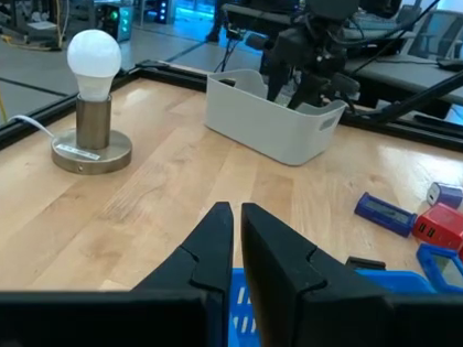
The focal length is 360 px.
- If the next step is backing off from the lamp bulb, which way, right or left in the camera image, should the gripper head?
= right
- Suppose the red block located at [443, 229] stays put and the lamp bulb gets nudged toward it. Seen from the camera, does the lamp bulb slide right or left?
= right
- Sideways bump of the red block located at [443, 229] with the gripper: leading edge is left or right, camera view?
= right
